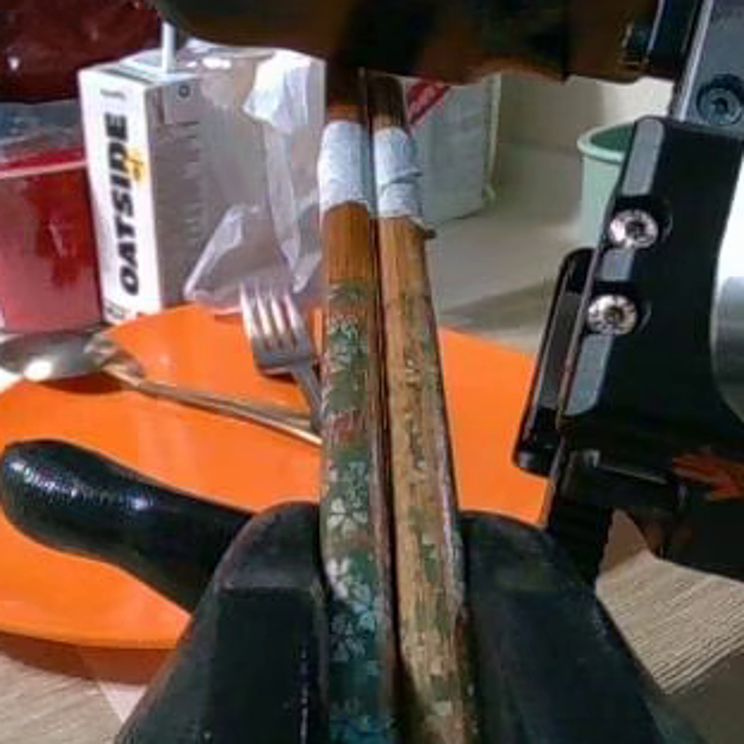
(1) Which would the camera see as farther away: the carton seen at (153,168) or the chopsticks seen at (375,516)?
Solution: The carton.
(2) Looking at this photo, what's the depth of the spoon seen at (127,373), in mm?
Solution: 396 mm.
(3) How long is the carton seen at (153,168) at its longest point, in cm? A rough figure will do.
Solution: 11 cm.
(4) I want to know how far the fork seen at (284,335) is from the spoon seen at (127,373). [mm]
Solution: 70 mm.
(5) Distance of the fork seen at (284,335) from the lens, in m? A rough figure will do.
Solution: 0.42 m.
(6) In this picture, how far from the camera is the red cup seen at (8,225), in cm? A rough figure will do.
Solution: 46 cm.
